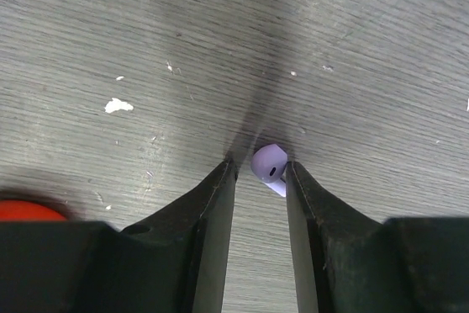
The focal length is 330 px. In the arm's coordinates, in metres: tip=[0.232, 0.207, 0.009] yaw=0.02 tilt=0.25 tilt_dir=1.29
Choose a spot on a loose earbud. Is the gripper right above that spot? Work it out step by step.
Loose earbud: at (270, 164)
Where the gripper would land: (259, 167)
Error right in the image ≈ 0.005 m
Error up in the image ≈ 0.004 m
Image right, in the arm's axes = (cos(yaw), sin(yaw)) = (cos(0.02), sin(0.02)) = (1.000, 0.020)
Image up, in the arm's axes = (-sin(yaw), cos(yaw)) = (-0.020, 1.000)
Move = error right × image right + error up × image up = 0.005 × (1.000, 0.020) + 0.004 × (-0.020, 1.000) = (0.005, 0.004) m
New position = tip + move = (0.232, 0.207) + (0.005, 0.004) = (0.237, 0.211) m
Length of the move = √(0.005² + 0.004²) = 0.006 m
Lined up (within 0.02 m)? 0.006 < 0.02, so yes
